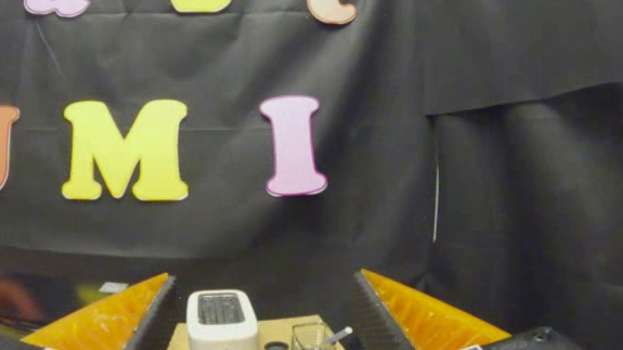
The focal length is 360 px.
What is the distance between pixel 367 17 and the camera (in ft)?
3.10

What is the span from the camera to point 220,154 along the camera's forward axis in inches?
35.45

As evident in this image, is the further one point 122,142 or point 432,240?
point 432,240

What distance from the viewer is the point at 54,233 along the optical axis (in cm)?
75.3

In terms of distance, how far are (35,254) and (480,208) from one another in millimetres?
1224

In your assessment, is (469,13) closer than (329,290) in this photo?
Yes

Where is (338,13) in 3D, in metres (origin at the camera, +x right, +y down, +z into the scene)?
(0.099, -0.541, 0.937)

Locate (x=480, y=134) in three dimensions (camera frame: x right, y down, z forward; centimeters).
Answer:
(45.3, -10.7, 84.1)

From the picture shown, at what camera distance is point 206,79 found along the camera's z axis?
2.901 feet

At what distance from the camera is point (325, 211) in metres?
0.98

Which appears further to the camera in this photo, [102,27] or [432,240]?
[432,240]

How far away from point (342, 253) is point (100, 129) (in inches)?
31.34

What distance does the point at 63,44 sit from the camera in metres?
0.74

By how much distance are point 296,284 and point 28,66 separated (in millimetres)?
1072

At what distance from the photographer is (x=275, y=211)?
939 mm

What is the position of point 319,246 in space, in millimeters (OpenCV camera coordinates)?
(26, 233, 983)

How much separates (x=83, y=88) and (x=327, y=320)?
1.06m

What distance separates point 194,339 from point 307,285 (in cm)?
47.1

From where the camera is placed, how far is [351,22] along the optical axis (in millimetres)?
956

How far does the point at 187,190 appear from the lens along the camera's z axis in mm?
883

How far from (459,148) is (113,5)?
110.8 cm
